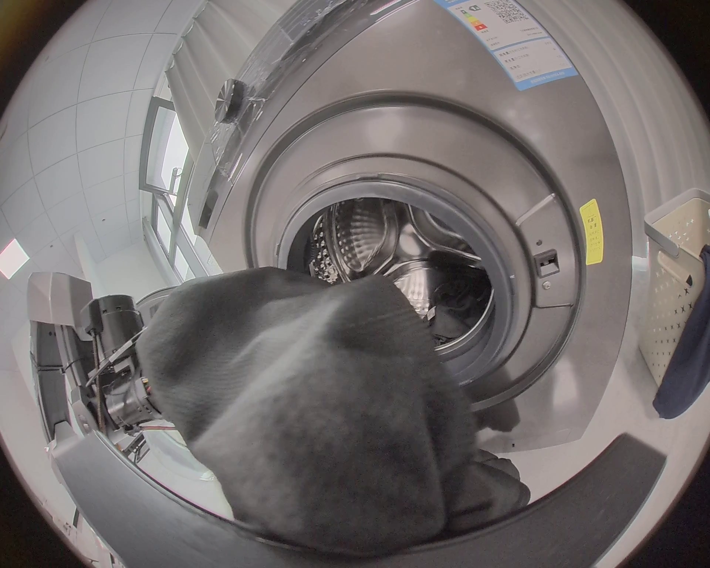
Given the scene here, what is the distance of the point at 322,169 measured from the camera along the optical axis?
179 millimetres

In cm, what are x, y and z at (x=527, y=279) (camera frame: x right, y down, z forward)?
(15.6, -0.3, 13.8)

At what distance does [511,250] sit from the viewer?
0.136 m

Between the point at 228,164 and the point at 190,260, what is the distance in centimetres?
282.4

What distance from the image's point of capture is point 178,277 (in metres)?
2.447

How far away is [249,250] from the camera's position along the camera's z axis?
0.288 meters

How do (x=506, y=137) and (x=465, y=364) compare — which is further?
(x=465, y=364)

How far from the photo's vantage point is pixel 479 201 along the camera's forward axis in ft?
0.433

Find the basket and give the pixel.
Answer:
[676, 272]

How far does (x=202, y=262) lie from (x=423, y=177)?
2848 millimetres

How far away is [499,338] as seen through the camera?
0.175 m

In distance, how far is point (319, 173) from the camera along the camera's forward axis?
182 mm

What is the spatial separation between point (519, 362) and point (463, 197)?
20.1 cm

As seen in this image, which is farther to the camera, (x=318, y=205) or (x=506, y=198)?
(x=318, y=205)

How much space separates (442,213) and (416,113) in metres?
0.084

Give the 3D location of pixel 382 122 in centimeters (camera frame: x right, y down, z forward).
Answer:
(2.2, -13.4, 13.1)

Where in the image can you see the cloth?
[311, 413]

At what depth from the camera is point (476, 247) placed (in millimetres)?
146

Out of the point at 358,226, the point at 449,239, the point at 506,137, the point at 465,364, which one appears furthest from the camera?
the point at 358,226
